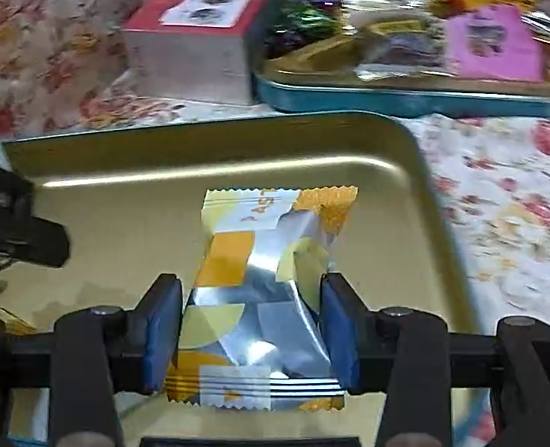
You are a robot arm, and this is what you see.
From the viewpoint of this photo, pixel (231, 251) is 14.8 cm away.
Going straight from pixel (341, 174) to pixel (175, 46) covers 16.5 cm.
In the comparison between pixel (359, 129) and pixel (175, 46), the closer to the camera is pixel (359, 129).
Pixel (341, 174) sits 32.9 cm from the camera.
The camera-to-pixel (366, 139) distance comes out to 32.8 cm.
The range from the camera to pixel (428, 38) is 35.5 cm.
